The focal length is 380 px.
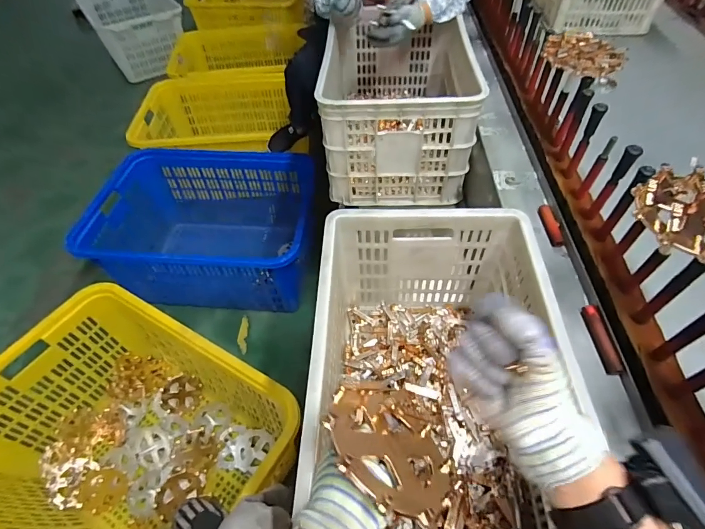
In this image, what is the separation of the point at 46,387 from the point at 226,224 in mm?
883

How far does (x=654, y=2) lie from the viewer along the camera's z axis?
3.246 ft

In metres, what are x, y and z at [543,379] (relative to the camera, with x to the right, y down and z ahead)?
(0.145, 0.087, 0.292)

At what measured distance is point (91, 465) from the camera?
46.55 inches

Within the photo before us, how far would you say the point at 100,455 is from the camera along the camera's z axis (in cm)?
123.9

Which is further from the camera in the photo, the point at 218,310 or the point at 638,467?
the point at 218,310

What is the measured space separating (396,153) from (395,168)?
38 mm

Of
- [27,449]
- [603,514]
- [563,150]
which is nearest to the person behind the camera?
[603,514]

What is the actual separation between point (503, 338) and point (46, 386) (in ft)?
4.576

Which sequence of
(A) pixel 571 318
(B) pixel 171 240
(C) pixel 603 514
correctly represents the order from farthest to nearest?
(B) pixel 171 240
(A) pixel 571 318
(C) pixel 603 514

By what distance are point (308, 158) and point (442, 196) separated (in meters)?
0.829

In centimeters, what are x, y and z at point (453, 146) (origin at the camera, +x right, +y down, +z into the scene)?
(21.6, -25.1, 82.1)

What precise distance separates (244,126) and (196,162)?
24.41 inches

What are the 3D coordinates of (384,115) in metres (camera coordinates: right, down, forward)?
(0.065, -0.301, 0.779)

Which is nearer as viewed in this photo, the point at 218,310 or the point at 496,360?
the point at 496,360

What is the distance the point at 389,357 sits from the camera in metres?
0.663

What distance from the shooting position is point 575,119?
0.679m

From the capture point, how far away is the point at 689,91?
3.007ft

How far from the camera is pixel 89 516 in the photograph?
1.120m

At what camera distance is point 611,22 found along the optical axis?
1.049 meters

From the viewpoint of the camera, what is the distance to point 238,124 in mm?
2154

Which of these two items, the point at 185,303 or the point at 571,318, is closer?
the point at 571,318

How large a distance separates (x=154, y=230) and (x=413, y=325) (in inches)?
52.69
